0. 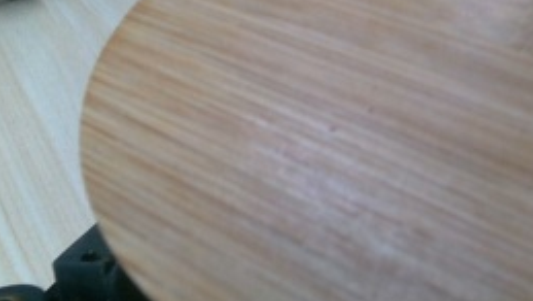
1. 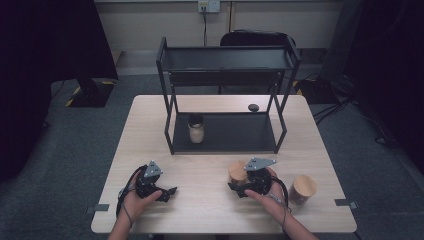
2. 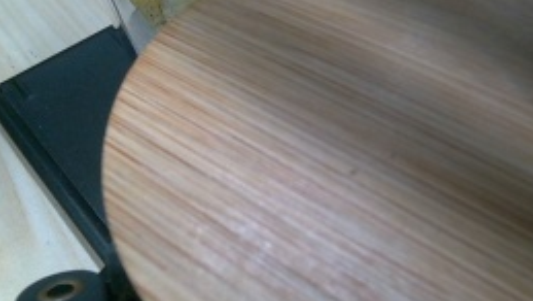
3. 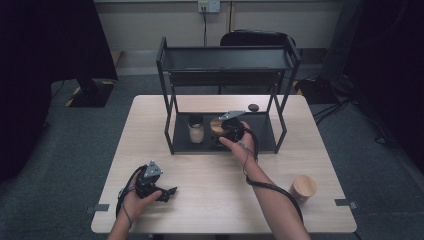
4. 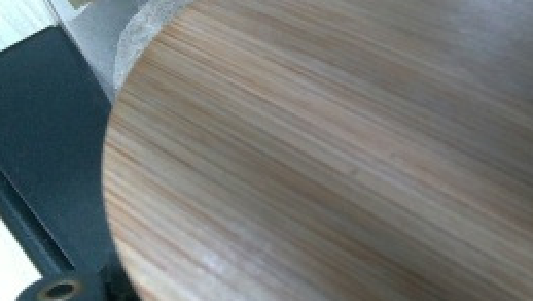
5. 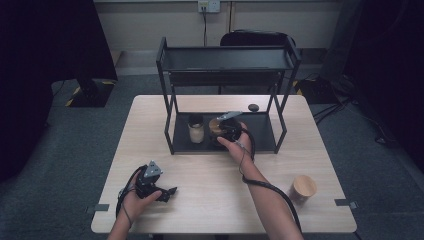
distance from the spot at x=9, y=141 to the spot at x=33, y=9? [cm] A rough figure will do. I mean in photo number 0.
Approximately 8 centimeters.

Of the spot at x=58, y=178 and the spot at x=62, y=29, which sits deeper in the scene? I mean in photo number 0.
The spot at x=62, y=29.

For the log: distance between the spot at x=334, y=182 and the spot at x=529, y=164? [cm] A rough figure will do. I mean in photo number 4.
Approximately 3 centimeters.

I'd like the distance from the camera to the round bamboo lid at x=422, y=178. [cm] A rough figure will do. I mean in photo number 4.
Approximately 6 centimeters.

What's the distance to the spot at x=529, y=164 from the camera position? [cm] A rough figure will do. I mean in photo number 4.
Approximately 6 centimeters.

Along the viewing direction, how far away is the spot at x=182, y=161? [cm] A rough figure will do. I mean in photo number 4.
Approximately 7 centimeters.

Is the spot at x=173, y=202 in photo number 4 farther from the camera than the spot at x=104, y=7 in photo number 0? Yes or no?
No.

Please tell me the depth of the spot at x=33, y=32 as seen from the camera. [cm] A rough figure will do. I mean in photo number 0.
Approximately 21 centimeters.

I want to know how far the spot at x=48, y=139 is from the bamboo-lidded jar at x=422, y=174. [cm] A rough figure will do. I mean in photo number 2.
Approximately 17 centimeters.

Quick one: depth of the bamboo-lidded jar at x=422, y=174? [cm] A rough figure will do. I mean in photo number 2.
Approximately 6 centimeters.

